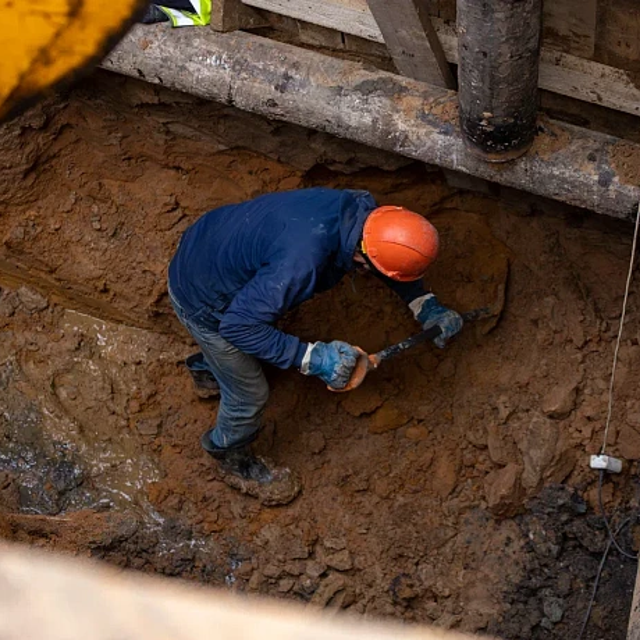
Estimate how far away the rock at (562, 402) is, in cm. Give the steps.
Opposite edges: (560, 383), (560, 418)
Physical size: about 18.6 cm
Size in pixels = 418 - 383 = 35 px
Focal length: about 1050 px
Distance from the camera = focal length * physical size / size in pixels = 1050 * 18.6 / 35 = 558.0 cm
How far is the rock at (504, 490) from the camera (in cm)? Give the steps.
Opposite edges: (506, 465), (506, 517)
Physical size: about 27.1 cm
Size in pixels = 517 - 465 = 52 px
Distance from the camera = focal length * physical size / size in pixels = 1050 * 27.1 / 52 = 547.2 cm
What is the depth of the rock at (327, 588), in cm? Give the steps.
Opposite edges: (312, 605), (342, 575)
Physical size: about 21.7 cm
Size in pixels = sqrt((342 - 312)^2 + (605 - 575)^2) = 42 px
Distance from the camera = focal length * physical size / size in pixels = 1050 * 21.7 / 42 = 542.5 cm
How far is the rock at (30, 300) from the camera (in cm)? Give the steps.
Opposite edges: (16, 291), (45, 309)
Physical size: about 20.5 cm
Size in pixels = sqrt((45 - 16)^2 + (309 - 291)^2) = 34 px
Distance from the camera = focal length * physical size / size in pixels = 1050 * 20.5 / 34 = 633.1 cm
